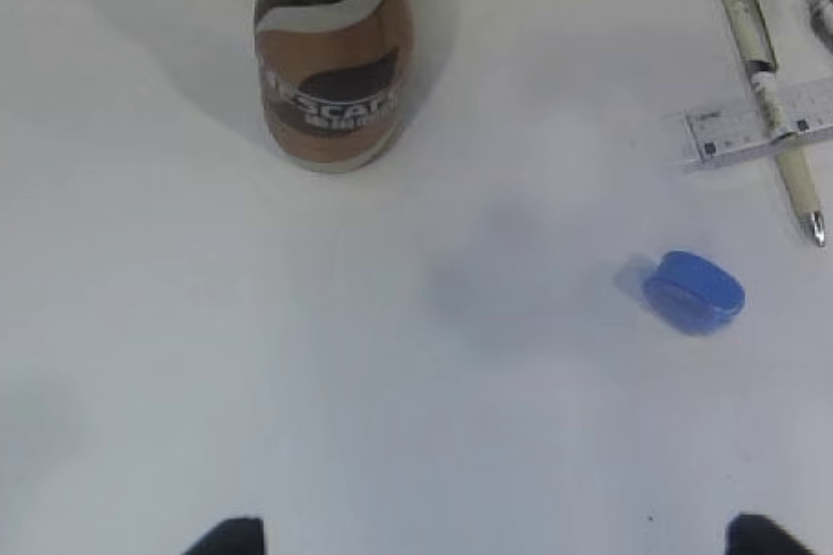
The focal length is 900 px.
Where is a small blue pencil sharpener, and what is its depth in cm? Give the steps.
Pixel: (691, 292)
Edges: (657, 268), (729, 319)
Size in pixels = sqrt((729 - 657)^2 + (319 - 268)^2) = 88 px
Actual size ≈ 3.7 cm
Distance from the camera = focal length * actual size / size in pixels = 900 * 3.7 / 88 = 37.8 cm
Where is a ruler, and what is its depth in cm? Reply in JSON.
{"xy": [830, 108], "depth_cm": 44.1}
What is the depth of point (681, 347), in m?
0.406
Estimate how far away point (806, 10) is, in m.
0.458
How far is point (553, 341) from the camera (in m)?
0.396
